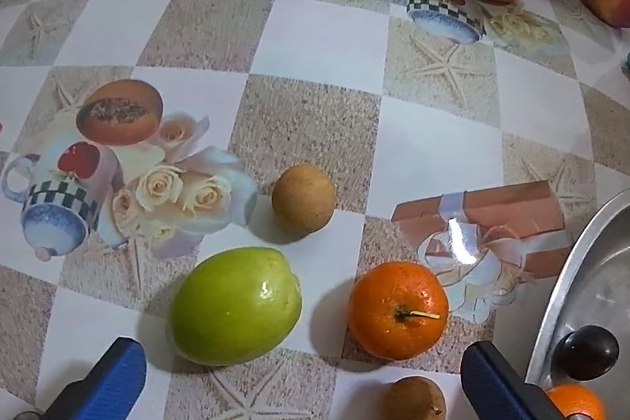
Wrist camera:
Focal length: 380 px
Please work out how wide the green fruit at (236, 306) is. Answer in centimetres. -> About 4.7cm
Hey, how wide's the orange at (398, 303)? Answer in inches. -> About 1.4in
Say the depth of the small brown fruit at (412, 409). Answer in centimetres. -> About 12.2cm
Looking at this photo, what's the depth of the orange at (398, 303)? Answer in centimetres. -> About 12.5cm
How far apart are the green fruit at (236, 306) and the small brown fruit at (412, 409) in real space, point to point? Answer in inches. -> About 2.9in
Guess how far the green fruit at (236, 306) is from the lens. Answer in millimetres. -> About 120mm
